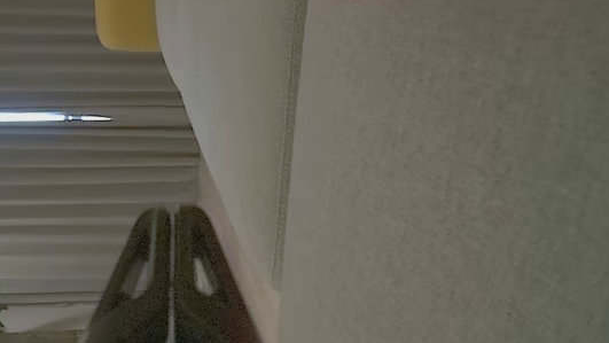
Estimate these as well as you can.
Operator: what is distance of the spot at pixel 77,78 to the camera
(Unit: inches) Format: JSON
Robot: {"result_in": 135.4}
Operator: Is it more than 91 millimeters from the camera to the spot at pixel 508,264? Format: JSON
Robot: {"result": true}
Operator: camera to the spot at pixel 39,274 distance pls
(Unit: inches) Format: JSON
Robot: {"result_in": 150.4}
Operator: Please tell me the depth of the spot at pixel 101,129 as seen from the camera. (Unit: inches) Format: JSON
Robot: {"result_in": 141.5}
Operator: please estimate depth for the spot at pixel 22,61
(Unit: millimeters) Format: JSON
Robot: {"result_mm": 3302}
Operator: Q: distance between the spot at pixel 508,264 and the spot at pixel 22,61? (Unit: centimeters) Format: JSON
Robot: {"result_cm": 368.5}
